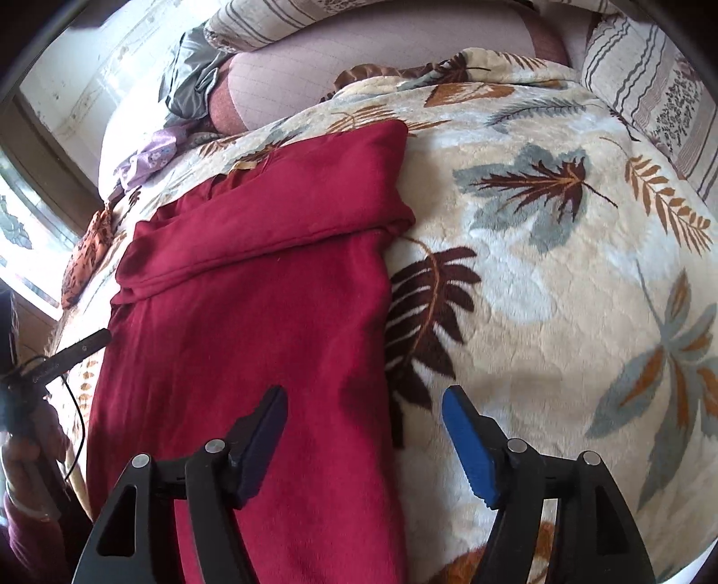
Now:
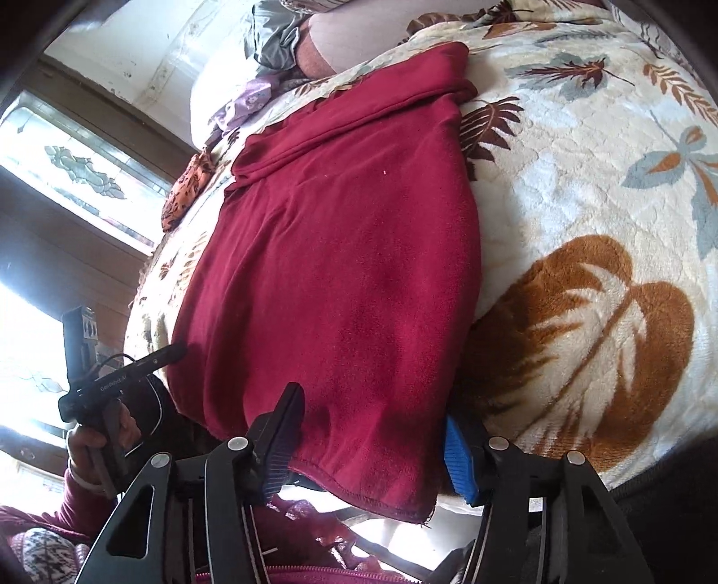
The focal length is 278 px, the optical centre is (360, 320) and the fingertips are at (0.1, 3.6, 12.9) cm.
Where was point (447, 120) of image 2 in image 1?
[370, 294]
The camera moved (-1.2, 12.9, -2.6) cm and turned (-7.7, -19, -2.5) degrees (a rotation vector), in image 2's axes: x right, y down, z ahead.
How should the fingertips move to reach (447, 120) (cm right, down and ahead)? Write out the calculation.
In image 1: (370, 294)
Lens distortion: too large to triangulate
Depth by eye ~ 16.4 cm
Right of the camera ~ 6.6 cm
Down from the camera ~ -15.3 cm
From the fingertips = (right, down, depth) - fingertips = (6.6, -15.3, 16.4) - (0.1, 3.6, 12.9) = (6.5, -18.9, 3.5) cm
Between the fingers? no
